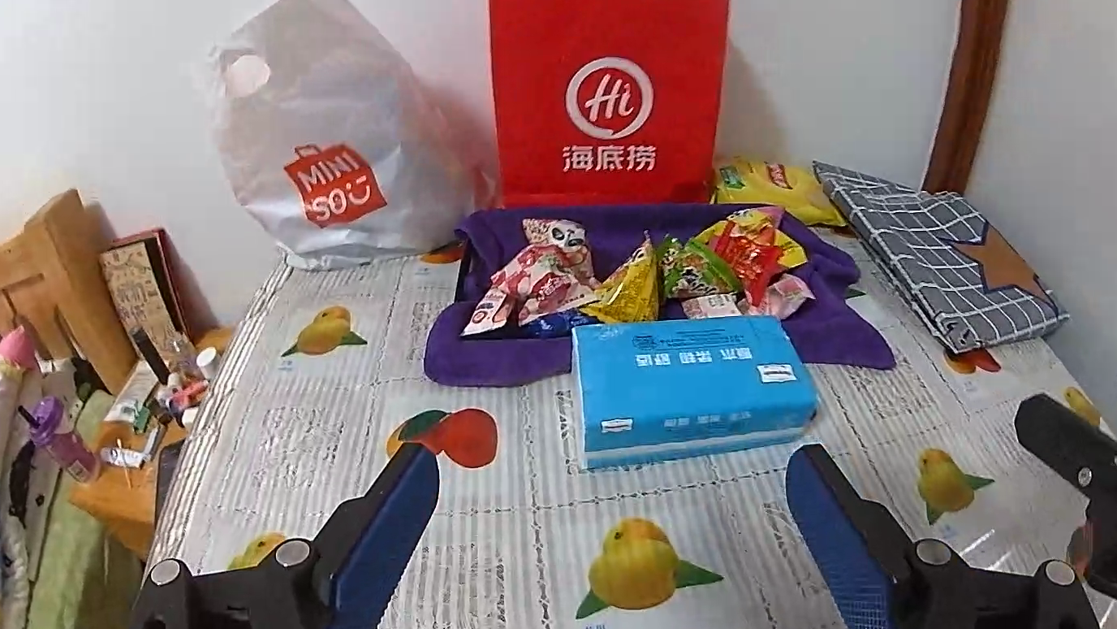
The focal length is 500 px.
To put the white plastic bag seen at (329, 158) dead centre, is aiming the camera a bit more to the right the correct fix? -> no
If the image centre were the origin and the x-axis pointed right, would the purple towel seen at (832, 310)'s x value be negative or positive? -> positive
